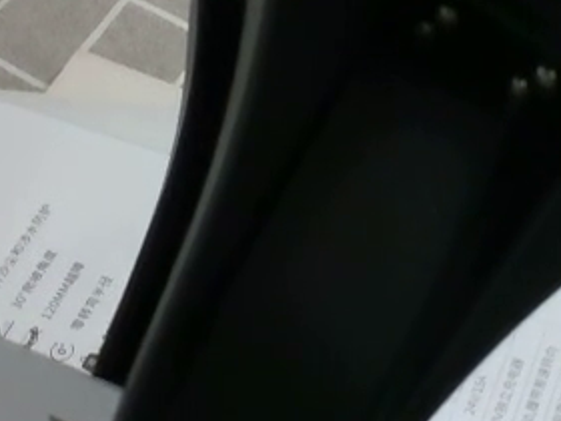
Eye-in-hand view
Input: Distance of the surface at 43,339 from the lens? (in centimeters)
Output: 46.0 cm
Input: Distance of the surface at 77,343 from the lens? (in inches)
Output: 18.0 in
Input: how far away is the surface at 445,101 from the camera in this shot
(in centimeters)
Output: 13.1 cm
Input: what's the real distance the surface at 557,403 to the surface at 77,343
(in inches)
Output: 7.0 in
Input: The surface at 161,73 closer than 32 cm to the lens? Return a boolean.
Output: False
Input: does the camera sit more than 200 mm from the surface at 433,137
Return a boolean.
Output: False
